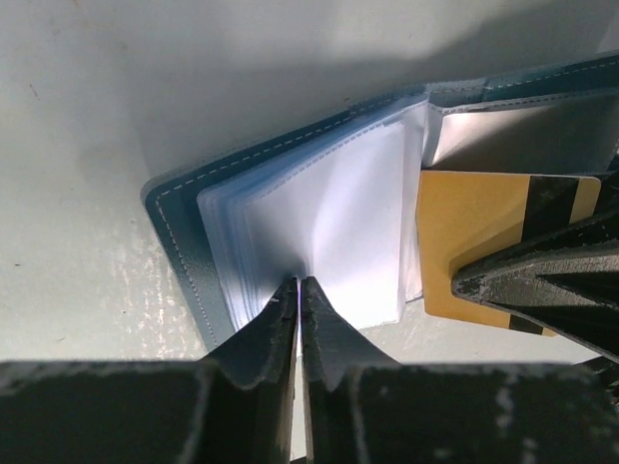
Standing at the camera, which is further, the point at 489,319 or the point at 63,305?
the point at 489,319

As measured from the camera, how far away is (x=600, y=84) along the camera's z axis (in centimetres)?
13.6

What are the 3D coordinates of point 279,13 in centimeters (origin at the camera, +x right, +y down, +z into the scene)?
(-0.7, -5.1, 9.9)

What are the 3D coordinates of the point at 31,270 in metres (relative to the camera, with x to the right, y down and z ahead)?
(-0.077, 0.011, 0.116)

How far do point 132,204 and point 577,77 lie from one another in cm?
13.7

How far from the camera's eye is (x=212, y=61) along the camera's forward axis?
10.0cm

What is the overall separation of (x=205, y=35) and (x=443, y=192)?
0.294 ft

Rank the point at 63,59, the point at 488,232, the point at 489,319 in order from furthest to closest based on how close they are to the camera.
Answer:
1. the point at 489,319
2. the point at 488,232
3. the point at 63,59

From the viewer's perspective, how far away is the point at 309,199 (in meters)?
0.125

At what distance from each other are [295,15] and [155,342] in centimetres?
11.7

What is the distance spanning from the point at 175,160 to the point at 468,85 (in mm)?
88

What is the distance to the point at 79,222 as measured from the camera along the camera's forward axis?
11.2 centimetres

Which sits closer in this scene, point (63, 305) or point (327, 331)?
point (327, 331)

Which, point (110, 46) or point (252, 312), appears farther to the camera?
point (252, 312)

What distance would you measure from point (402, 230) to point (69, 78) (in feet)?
0.365

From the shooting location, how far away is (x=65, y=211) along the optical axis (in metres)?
0.109

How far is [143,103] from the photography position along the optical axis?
0.100 m

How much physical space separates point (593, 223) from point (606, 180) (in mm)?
16

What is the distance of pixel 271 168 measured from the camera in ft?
0.384

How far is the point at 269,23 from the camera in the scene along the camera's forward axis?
99mm

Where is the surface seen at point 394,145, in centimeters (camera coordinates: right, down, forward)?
(2.5, -2.5, 12.6)

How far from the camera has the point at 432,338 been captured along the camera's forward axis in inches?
9.15

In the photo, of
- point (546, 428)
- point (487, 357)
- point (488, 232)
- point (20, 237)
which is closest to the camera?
point (546, 428)
